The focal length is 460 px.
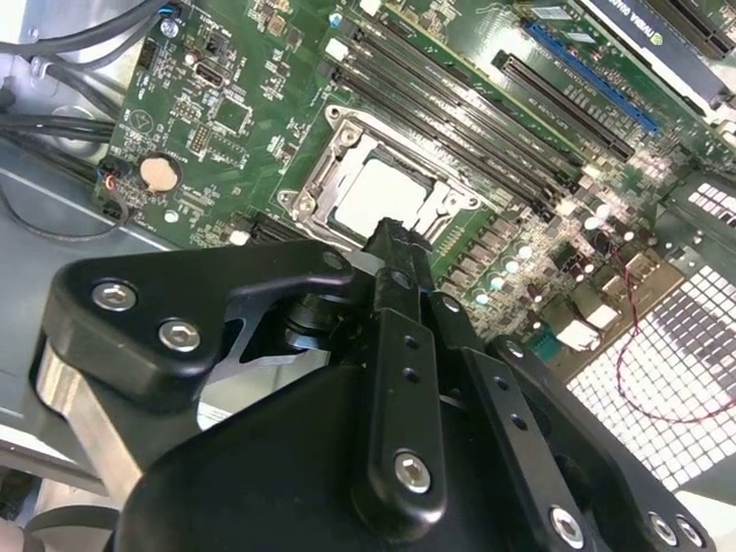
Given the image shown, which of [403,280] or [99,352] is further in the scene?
[403,280]

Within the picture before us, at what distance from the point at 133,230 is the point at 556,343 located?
0.28m

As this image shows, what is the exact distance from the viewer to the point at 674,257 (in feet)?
0.85

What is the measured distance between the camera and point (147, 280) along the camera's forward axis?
7.7cm

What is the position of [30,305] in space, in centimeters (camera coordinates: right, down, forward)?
(-14.5, 1.4, 19.5)

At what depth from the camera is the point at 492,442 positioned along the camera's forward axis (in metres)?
0.08

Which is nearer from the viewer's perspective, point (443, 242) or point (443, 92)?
point (443, 92)

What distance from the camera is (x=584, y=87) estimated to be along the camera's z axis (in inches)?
9.23

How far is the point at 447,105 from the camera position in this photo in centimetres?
23.6

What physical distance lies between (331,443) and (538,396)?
0.06m

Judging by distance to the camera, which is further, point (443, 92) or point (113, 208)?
point (113, 208)

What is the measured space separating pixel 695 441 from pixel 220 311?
9.28 inches

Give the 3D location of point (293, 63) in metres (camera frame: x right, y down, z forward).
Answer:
(-0.036, -0.105, 0.227)

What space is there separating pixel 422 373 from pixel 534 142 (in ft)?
0.66

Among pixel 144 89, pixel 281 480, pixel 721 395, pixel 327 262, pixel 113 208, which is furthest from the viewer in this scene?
pixel 113 208

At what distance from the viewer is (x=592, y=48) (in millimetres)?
181

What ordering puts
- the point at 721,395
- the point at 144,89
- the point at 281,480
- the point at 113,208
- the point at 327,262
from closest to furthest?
the point at 281,480
the point at 327,262
the point at 721,395
the point at 144,89
the point at 113,208

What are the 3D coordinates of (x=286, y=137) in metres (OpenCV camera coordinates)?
(-0.043, -0.074, 0.246)

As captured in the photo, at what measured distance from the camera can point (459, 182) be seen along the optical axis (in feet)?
0.85

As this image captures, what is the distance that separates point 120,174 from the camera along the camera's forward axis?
0.800 feet

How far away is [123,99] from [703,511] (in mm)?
344

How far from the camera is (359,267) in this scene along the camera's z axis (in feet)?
0.41

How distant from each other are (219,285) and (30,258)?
0.19m
